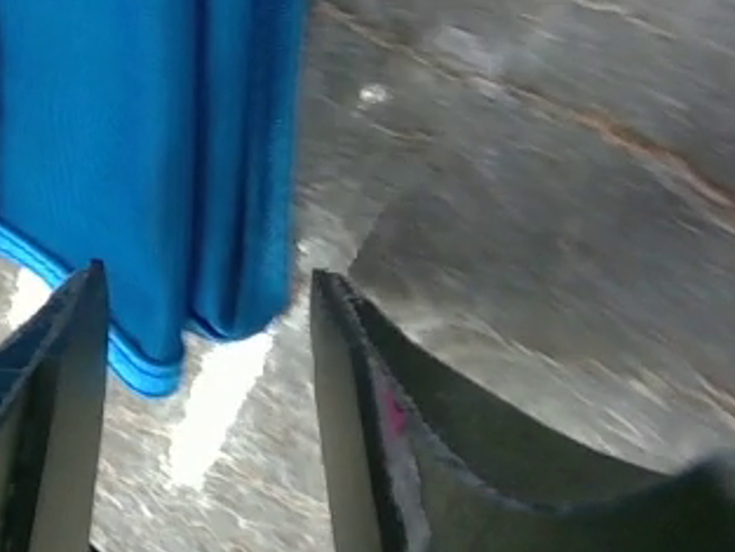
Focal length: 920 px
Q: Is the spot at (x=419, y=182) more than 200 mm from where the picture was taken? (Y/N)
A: N
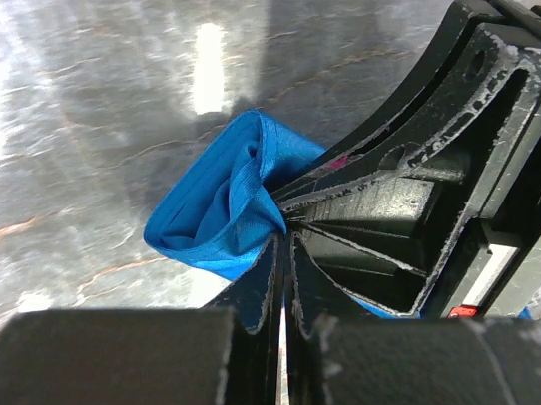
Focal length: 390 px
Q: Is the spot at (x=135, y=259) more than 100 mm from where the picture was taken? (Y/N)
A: Y
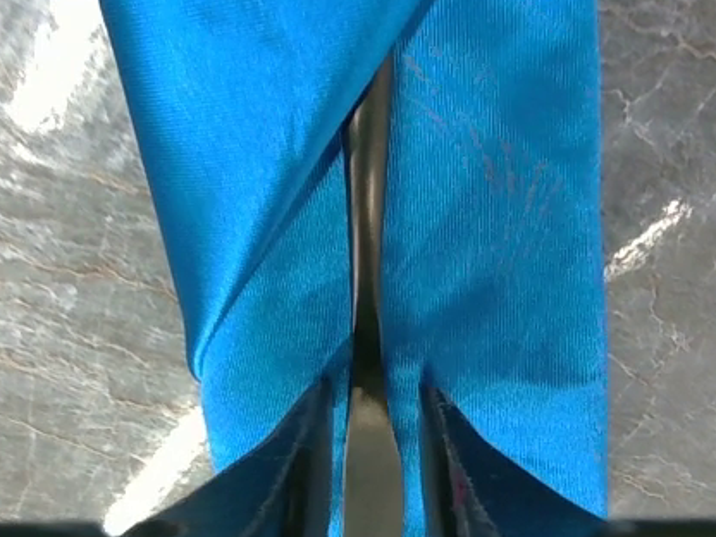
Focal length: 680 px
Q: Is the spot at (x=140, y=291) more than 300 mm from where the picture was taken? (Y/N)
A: N
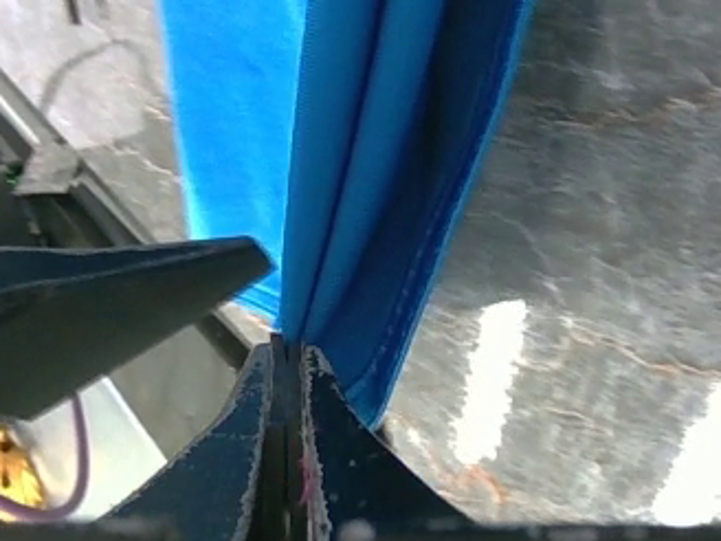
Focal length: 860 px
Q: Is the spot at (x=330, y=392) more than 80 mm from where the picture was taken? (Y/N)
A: Y
